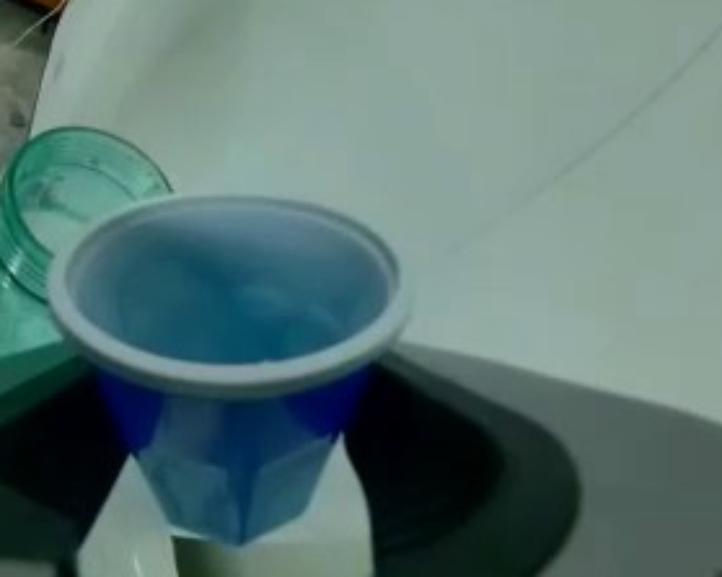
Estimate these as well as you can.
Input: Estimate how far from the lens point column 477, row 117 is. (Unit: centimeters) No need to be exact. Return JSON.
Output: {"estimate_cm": 15}
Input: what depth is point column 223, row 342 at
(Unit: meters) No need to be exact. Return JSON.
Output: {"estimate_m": 0.11}
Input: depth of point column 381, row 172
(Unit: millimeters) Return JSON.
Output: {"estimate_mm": 180}
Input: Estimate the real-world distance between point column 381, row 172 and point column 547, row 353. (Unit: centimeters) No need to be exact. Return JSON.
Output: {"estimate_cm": 10}
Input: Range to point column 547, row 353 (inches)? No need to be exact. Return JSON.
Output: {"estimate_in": 6}
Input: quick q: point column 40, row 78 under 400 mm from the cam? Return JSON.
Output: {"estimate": false}
